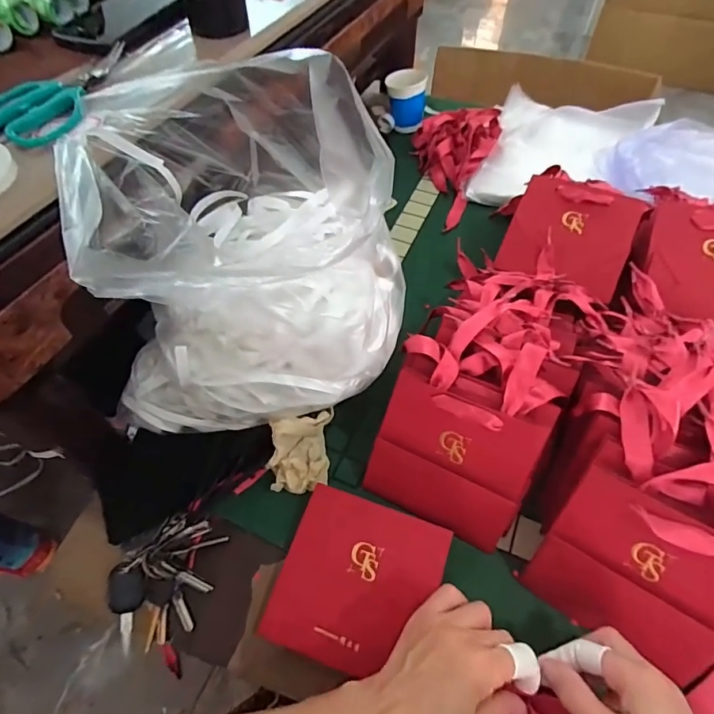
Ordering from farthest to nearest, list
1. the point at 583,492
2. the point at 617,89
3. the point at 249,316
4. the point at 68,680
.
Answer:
the point at 617,89 → the point at 68,680 → the point at 583,492 → the point at 249,316

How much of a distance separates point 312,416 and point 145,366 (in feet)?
0.58

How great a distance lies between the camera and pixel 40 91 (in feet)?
1.31

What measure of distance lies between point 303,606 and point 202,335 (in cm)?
25.7

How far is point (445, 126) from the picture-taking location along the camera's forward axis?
0.76 m

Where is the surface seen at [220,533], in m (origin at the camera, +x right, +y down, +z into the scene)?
(-0.137, 0.177, 0.462)

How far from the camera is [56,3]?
1.609ft

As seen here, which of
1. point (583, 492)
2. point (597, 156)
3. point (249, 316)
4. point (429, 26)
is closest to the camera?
point (249, 316)

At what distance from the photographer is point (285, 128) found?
1.347 ft

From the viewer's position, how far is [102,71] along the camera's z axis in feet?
1.42

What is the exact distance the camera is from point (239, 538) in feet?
1.51

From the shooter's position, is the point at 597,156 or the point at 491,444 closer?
the point at 491,444

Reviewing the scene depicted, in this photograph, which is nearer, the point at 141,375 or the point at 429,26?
the point at 141,375

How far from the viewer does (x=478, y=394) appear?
422 mm

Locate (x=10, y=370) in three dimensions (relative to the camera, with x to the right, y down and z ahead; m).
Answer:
(-0.283, 0.011, 0.377)

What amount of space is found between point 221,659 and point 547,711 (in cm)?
26.7

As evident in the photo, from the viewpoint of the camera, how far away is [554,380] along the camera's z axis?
0.44 m

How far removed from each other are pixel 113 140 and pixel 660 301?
57.4cm

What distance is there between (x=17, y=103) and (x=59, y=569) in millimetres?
846

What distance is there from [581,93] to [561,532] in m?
1.22

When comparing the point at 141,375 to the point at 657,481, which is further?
the point at 141,375

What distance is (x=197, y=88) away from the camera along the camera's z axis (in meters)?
0.40

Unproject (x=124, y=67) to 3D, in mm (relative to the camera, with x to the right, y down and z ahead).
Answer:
(-225, -281, 447)
